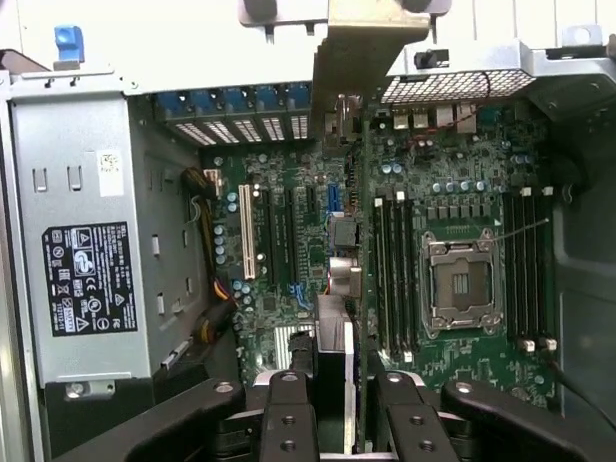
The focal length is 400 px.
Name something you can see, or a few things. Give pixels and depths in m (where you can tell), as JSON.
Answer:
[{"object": "gpu", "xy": [345, 273]}, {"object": "power supply", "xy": [82, 239], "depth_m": 0.226}, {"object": "motherboard", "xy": [483, 364], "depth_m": 0.376}, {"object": "CPU socket", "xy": [458, 279], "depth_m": 0.370}]

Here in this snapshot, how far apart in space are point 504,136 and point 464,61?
0.585 feet

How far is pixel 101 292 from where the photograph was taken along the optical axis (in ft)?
0.747

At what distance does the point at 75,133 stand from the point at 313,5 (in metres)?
0.264

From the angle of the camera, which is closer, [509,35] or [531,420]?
[531,420]

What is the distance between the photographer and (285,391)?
0.102 m

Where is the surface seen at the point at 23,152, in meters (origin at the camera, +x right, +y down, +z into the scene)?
(-0.164, -0.045, 0.226)

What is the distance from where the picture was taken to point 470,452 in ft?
0.323

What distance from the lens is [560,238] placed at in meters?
0.366

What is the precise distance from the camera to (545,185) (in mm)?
367

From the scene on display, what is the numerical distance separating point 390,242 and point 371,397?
0.264m

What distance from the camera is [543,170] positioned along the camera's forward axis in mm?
368

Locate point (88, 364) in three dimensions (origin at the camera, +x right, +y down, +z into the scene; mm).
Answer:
(-129, 79, 230)

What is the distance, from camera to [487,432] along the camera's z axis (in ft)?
0.319

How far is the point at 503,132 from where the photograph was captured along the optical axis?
0.368 meters

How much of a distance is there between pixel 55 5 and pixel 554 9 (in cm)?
48.7

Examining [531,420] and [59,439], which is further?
[59,439]

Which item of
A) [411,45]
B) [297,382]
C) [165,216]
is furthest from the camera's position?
[165,216]
